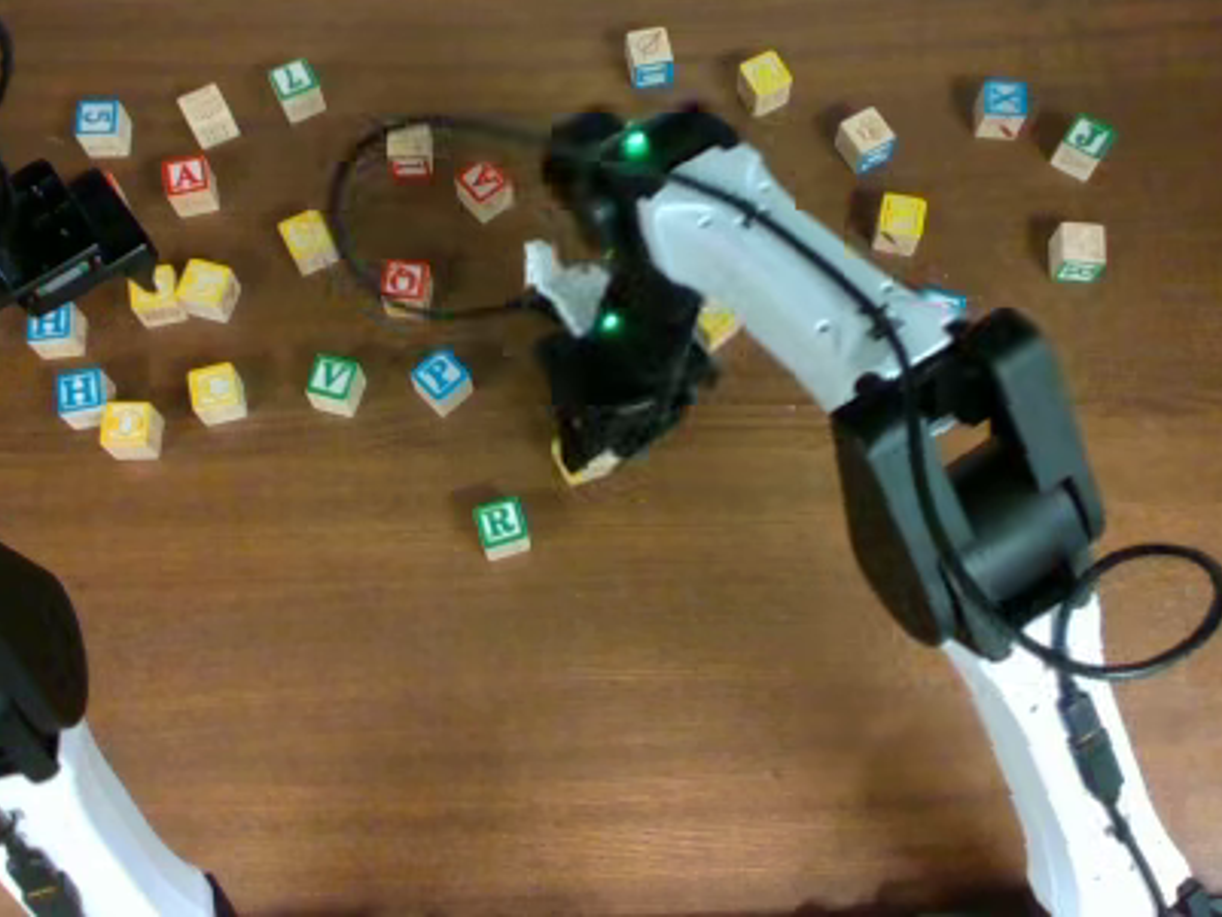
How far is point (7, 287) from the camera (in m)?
0.686
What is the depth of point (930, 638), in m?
0.595
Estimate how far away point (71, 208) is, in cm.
70.8
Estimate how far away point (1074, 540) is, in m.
0.587
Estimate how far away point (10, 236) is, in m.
0.668
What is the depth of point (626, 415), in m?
0.820
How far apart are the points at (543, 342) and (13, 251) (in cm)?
29.9
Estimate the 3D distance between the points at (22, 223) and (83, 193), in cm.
7.1
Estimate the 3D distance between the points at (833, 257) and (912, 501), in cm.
12.2
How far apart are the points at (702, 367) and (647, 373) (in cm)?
5.7
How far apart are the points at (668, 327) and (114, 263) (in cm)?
30.0
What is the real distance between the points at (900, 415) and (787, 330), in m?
0.092
